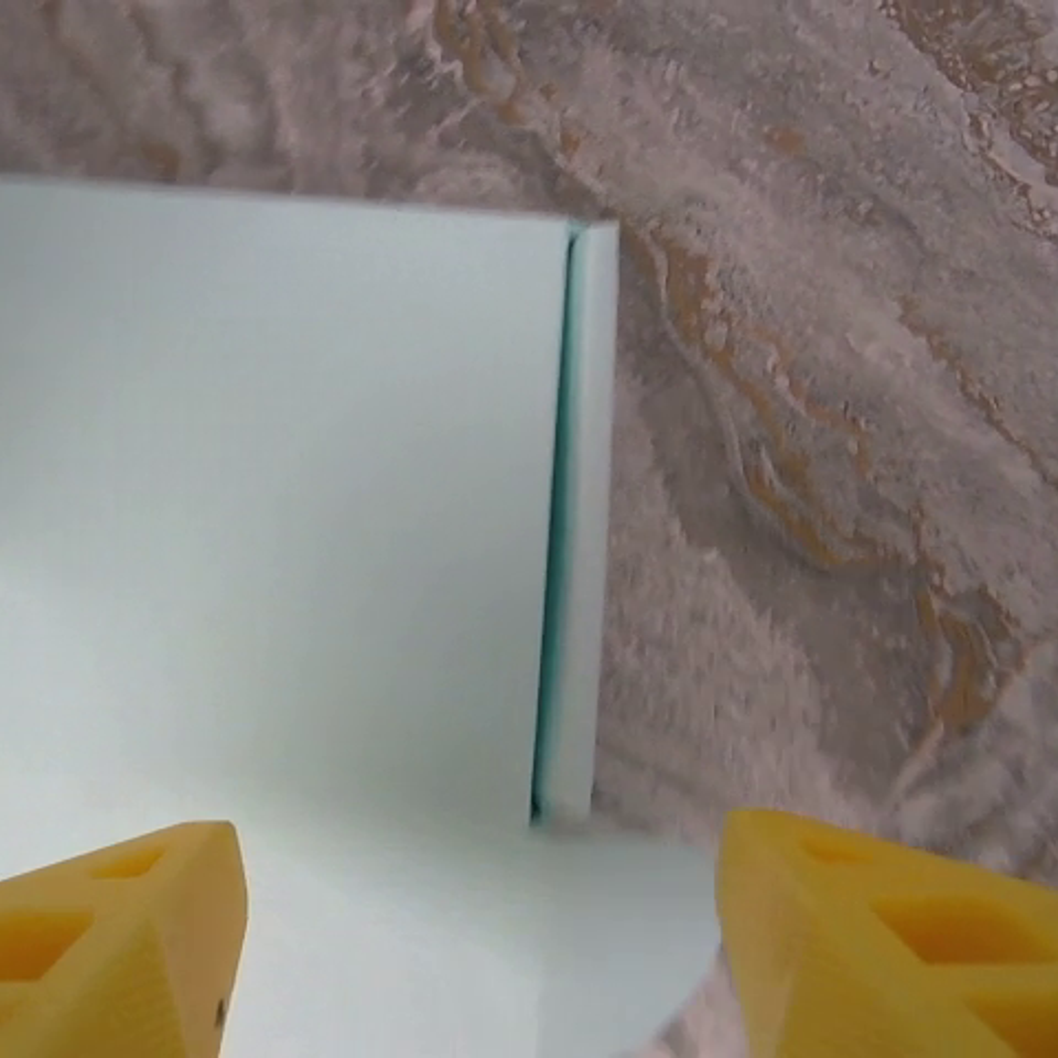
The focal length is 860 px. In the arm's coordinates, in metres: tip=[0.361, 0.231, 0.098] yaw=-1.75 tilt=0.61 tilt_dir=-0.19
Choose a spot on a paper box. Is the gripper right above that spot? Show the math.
Paper box: pixel (157, 510)
Where the gripper would land: (478, 802)
Offset right in the image ~ -0.049 m
Offset up in the image ~ 0.047 m
Image right, in the arm's axes = (cos(yaw), sin(yaw)) = (cos(-1.75), sin(-1.75)) = (-0.178, -0.984)
Image up, in the arm's axes = (-sin(yaw), cos(yaw)) = (0.984, -0.178)
Move = offset right * image right + offset up * image up = -0.049 * (-0.178, -0.984) + 0.047 * (0.984, -0.178) = (0.055, 0.040) m
New position = tip + move = (0.361, 0.231) + (0.055, 0.040) = (0.416, 0.271) m
Length of the move = sqrt(0.055**2 + 0.040**2) = 0.068 m
Lined up (within 0.02 m)? 0.068 >= 0.02, so no
